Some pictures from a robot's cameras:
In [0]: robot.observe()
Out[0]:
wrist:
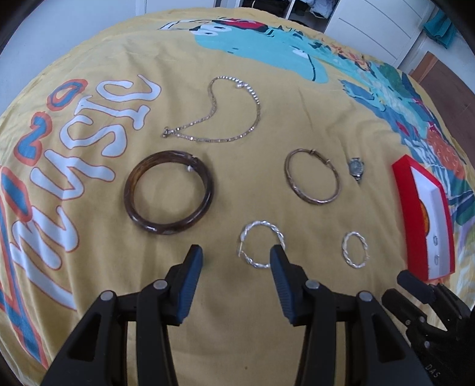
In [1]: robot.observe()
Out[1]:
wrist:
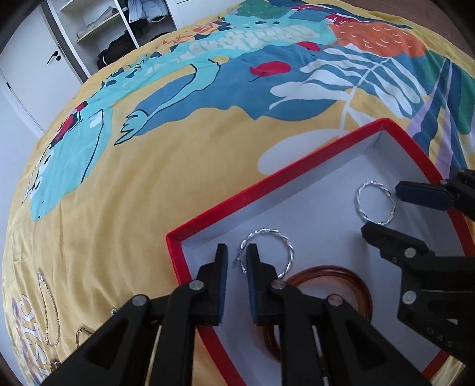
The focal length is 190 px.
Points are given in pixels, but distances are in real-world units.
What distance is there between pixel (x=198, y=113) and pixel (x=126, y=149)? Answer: I'd say 10.2 cm.
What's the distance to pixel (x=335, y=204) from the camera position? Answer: I'd say 12.6 cm.
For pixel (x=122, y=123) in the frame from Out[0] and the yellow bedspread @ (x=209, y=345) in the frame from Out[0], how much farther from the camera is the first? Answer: It's 6.9 cm farther away.
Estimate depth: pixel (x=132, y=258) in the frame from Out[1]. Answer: About 13.6 cm.
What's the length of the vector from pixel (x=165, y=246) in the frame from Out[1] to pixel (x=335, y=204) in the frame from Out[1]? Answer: About 13.4 cm, straight-line.
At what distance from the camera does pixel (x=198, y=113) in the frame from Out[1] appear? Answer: About 19.7 cm from the camera.
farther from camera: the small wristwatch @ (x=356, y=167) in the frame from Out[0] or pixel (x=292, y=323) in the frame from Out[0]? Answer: It would be the small wristwatch @ (x=356, y=167) in the frame from Out[0].
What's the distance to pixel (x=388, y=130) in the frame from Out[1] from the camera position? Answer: Pixel (x=388, y=130) in the frame from Out[1] sits about 11.9 cm away.
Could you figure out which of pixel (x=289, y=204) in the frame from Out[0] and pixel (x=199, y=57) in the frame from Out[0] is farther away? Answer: It would be pixel (x=199, y=57) in the frame from Out[0].
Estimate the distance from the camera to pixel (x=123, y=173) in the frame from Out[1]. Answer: I'd say 18.3 cm.
